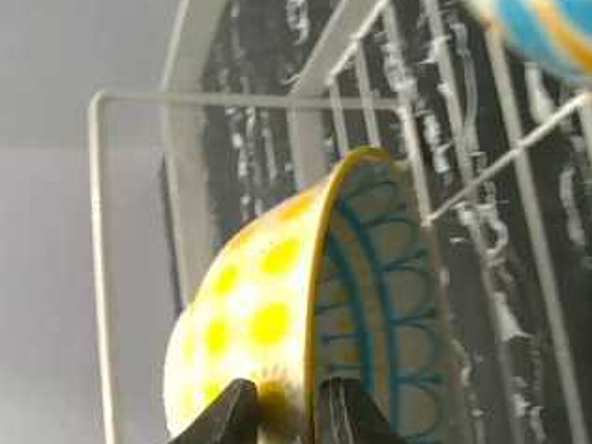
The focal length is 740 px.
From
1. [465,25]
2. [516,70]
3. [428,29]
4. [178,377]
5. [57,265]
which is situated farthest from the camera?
[57,265]

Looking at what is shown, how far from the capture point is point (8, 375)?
90.2 cm

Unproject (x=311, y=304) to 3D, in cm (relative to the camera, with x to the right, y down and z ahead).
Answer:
(0.3, 1.6, 14.3)

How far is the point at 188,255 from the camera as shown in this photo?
0.292 m

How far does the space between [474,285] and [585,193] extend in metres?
0.072

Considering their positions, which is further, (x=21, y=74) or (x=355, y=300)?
(x=21, y=74)

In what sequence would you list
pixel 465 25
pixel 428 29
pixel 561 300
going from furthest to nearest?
1. pixel 428 29
2. pixel 465 25
3. pixel 561 300

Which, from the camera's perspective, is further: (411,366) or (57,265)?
(57,265)

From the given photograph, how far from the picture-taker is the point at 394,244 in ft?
0.724

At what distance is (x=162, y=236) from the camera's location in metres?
1.015

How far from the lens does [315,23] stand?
456 millimetres

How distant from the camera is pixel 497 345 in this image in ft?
0.908

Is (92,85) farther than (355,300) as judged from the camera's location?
Yes

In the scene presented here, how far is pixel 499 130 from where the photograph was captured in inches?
10.85

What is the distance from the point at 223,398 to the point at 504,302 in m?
0.172

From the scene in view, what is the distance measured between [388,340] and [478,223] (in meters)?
0.090

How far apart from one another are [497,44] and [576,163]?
6.5 cm

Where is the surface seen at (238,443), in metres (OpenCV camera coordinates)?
(-0.009, 0.033, 0.109)

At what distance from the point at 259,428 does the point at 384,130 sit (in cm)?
24.3

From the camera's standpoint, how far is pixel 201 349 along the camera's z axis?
17.1 cm

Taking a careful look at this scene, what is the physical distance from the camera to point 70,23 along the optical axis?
78.1 cm

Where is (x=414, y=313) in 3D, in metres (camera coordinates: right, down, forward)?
(0.036, 0.028, 0.221)

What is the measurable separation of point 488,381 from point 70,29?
64.6cm
